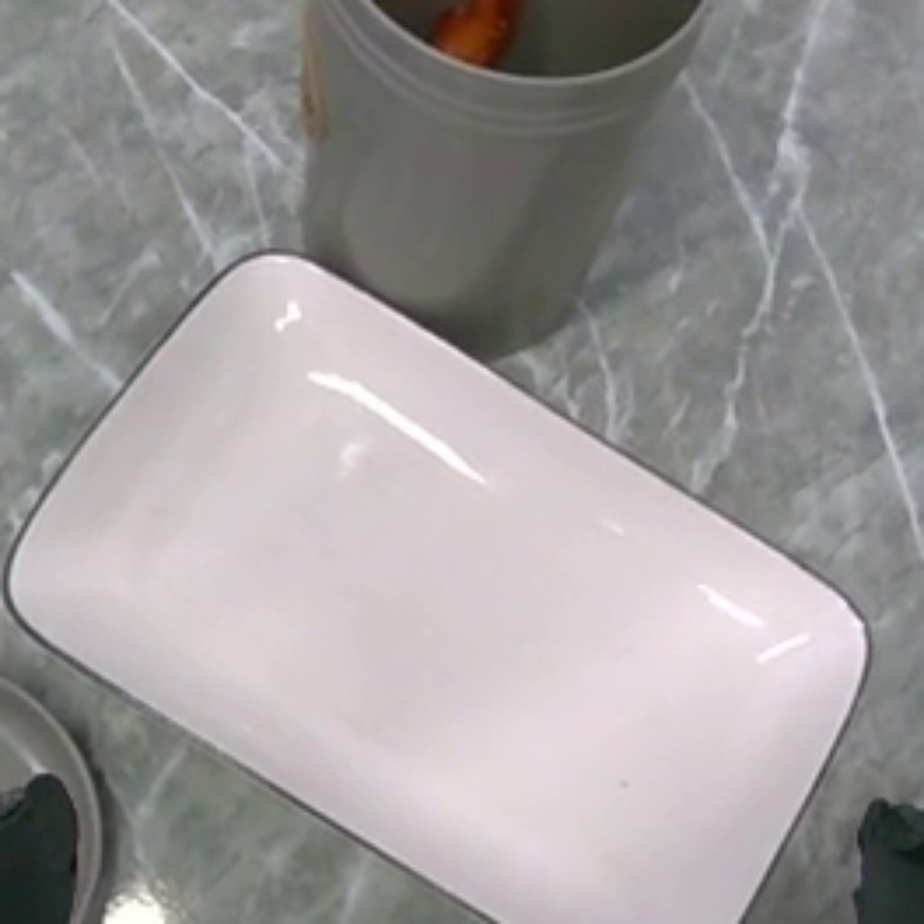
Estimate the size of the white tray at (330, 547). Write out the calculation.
True span: about 25.1 cm
Opposite edges: (109, 410), (788, 830)
Span in pixels = sqrt((788 - 109)^2 + (830 - 410)^2) = 798 px
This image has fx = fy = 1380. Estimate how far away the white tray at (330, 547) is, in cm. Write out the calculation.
Distance from the camera = focal length * true span / span in pixels = 1380 * 25.1 / 798 = 43.4 cm
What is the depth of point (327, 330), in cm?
45.0
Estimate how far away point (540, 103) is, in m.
0.34
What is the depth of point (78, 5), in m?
0.49
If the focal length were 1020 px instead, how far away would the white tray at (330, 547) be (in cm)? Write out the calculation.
Distance from the camera = focal length * true span / span in pixels = 1020 * 25.1 / 798 = 32.1 cm
